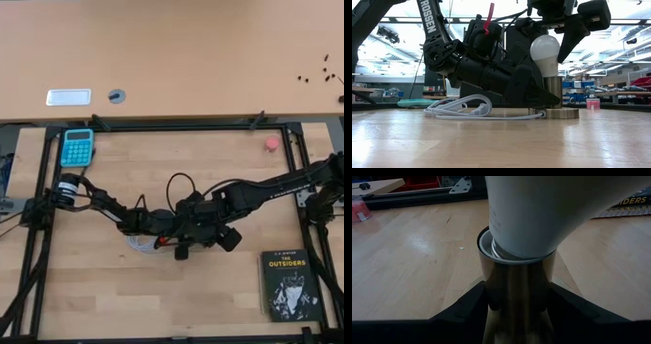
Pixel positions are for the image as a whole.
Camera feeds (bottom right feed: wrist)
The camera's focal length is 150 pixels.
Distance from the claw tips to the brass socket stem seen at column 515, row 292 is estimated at three centimetres.
